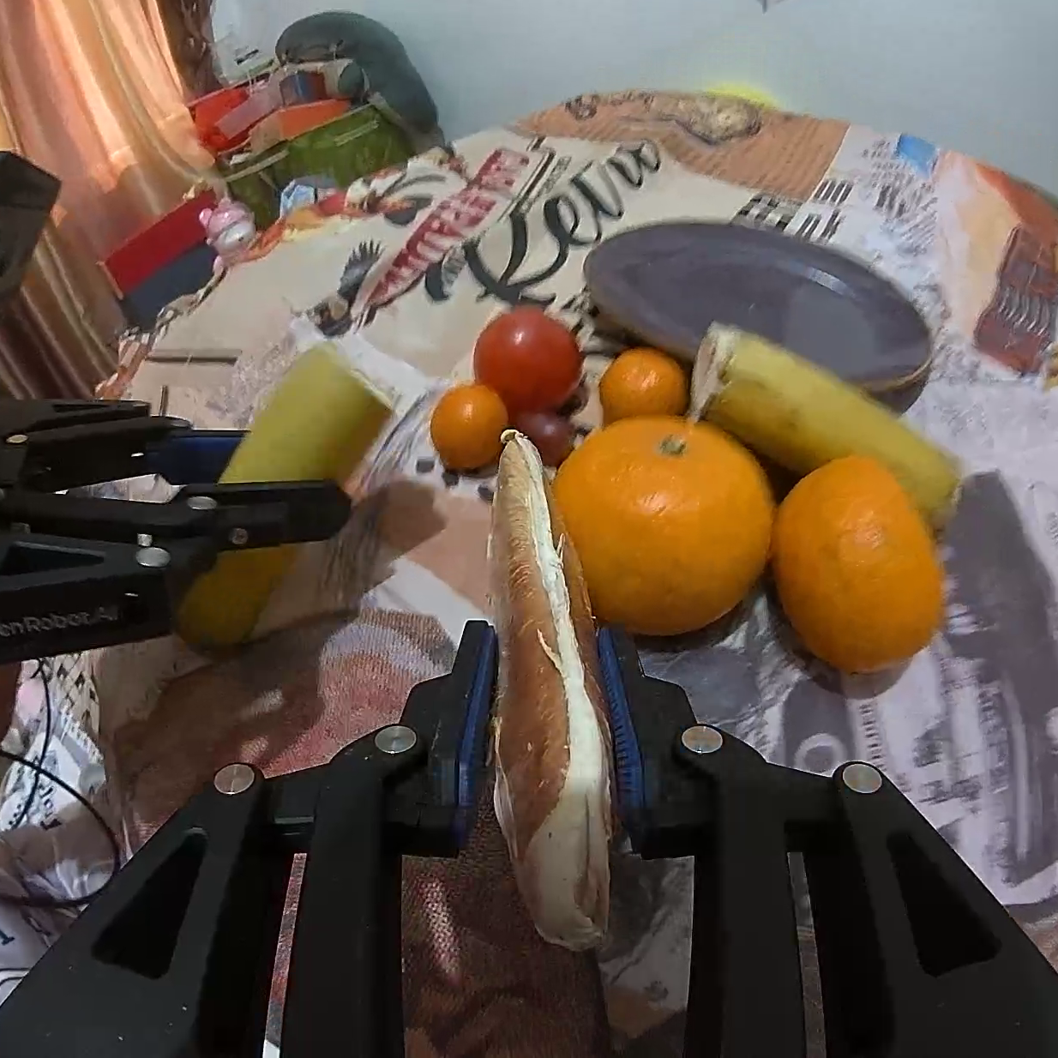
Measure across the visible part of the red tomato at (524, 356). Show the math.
True span ≈ 4.7 cm
Edges: (489, 323), (568, 397)
Span in the image = √((568 - 489)² + (397 - 323)²) = 108 px
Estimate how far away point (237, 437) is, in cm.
15.8
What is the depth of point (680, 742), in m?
0.076
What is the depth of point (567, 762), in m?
0.070
